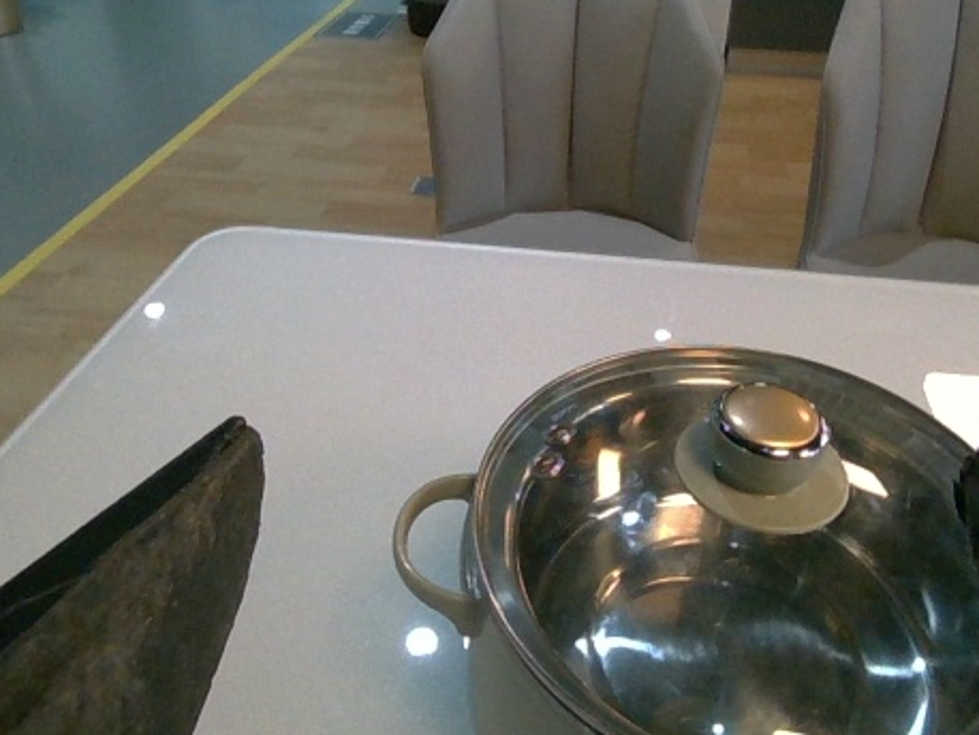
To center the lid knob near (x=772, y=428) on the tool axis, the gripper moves 8.2 cm to the right and 14.0 cm down.
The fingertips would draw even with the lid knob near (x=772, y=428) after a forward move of 17.0 cm.
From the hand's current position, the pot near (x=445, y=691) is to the left.
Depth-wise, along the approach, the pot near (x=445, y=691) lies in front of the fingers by 20.1 cm.
